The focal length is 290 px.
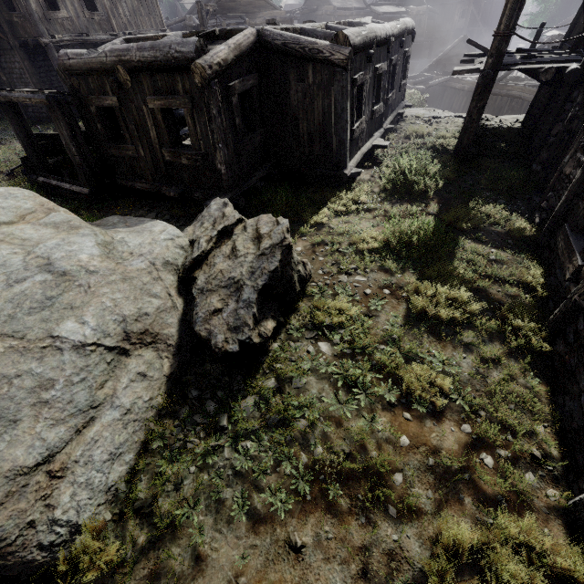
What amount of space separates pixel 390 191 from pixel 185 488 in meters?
8.08

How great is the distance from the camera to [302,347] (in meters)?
4.53

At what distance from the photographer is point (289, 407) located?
12.1 feet

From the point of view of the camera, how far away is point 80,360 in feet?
11.2

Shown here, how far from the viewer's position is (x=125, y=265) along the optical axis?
436 cm

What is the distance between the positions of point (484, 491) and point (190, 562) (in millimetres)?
3030

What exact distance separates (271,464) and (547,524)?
2.77 metres

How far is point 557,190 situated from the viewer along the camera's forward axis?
6160 mm

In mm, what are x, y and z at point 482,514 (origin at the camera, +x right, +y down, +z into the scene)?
(1896, 2214, 2910)

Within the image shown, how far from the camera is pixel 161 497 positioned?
125 inches

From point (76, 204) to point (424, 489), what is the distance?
10.7 meters

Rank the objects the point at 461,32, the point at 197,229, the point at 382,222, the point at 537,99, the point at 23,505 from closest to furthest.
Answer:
the point at 23,505
the point at 197,229
the point at 382,222
the point at 537,99
the point at 461,32

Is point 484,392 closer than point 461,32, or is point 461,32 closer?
point 484,392

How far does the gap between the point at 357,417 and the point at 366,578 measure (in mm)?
1465

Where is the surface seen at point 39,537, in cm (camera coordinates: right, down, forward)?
(-231, 224, 267)

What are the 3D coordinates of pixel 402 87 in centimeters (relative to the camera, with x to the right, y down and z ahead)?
(485, -897, 1278)

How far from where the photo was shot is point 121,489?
10.5 ft

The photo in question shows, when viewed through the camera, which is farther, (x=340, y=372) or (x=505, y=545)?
(x=340, y=372)

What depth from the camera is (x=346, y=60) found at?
6691 mm

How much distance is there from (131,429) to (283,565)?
2.19 m

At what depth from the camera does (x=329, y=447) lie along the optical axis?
3445mm

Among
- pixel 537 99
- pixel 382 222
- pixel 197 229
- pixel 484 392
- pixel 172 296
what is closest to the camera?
pixel 484 392

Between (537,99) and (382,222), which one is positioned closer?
(382,222)
